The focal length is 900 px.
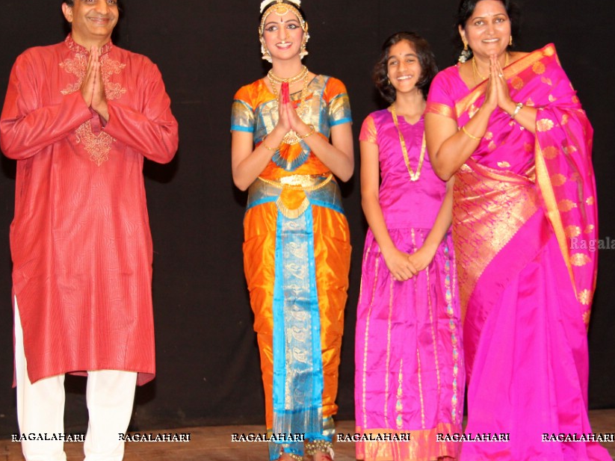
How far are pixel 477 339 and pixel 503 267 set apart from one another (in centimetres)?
29

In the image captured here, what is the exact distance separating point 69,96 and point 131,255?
0.61 metres

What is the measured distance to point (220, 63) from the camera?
16.4ft

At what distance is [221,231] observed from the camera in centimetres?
500

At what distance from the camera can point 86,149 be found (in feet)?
10.9

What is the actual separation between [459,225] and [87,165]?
142 cm

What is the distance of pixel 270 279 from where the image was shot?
369 centimetres

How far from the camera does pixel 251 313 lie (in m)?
5.03

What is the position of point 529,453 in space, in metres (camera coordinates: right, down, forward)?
(0.79, 0.79, 3.22)

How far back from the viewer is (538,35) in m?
5.37

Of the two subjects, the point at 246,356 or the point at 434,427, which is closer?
the point at 434,427

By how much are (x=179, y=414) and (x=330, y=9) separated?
94.6 inches

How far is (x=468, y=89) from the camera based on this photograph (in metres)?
3.46

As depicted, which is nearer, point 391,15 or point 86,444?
point 86,444

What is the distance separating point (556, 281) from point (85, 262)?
171cm

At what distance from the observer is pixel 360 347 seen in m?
3.52

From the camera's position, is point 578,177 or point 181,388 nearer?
point 578,177

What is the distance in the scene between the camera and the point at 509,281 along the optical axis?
10.9 feet

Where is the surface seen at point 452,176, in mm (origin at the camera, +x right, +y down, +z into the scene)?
(562, -209, 3494)

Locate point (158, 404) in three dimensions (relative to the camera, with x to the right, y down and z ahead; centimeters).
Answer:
(-81, 95, 493)

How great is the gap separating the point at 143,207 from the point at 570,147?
5.24ft
